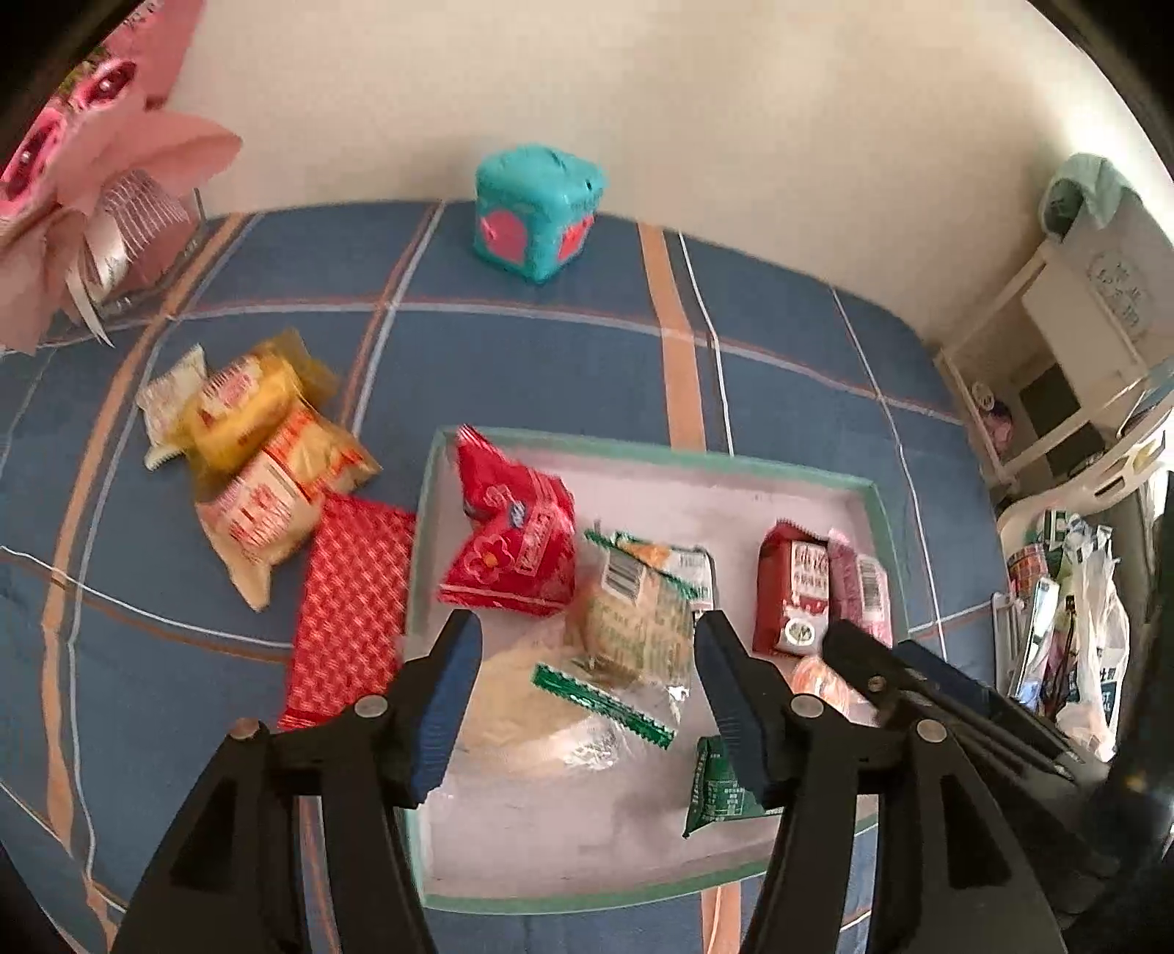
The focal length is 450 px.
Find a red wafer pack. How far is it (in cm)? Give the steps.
Position in the image: (515, 561)
Endpoints: (504, 607), (521, 464)
Size in the image = √((521 − 504)² + (607 − 464)²) = 144 px
True size ≈ 6.3 cm
Depth = focal length × true size ÷ size in the image = 450 × 6.3 ÷ 144 = 19.7 cm
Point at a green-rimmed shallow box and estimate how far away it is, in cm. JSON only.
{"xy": [569, 839], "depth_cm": 17.3}
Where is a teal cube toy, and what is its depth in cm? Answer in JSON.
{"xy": [540, 197], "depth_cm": 24.3}
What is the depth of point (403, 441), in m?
0.235
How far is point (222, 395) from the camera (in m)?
0.177
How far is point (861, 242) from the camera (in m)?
0.375
